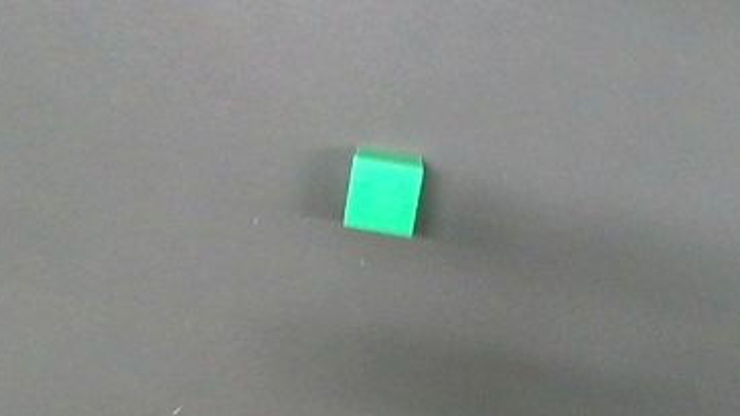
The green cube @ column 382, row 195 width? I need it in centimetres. Around 3.5 cm, I'd say.
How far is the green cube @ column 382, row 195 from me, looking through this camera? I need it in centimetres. Its depth is about 39.7 cm.
